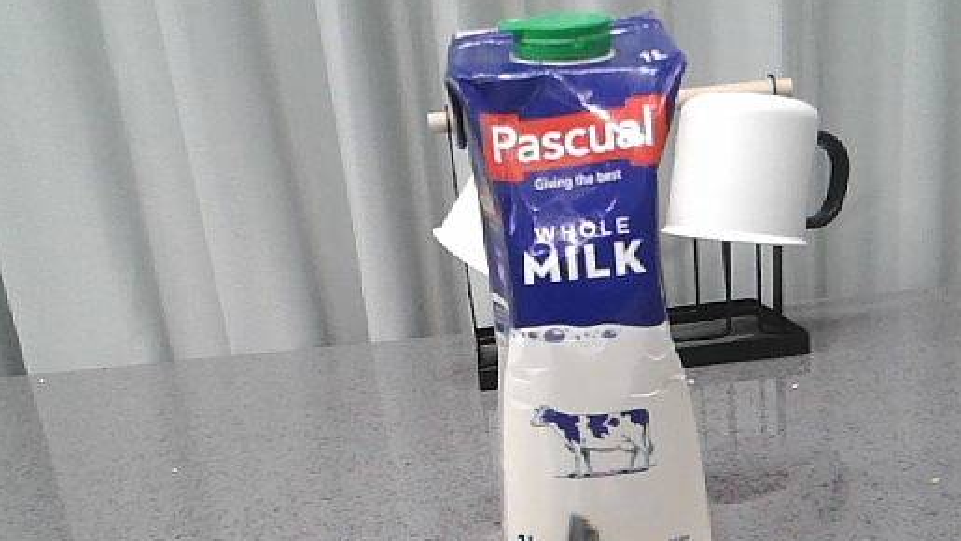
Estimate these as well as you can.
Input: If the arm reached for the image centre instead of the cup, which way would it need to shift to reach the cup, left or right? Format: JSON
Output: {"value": "right"}
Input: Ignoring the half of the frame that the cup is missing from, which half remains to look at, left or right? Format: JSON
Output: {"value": "right"}
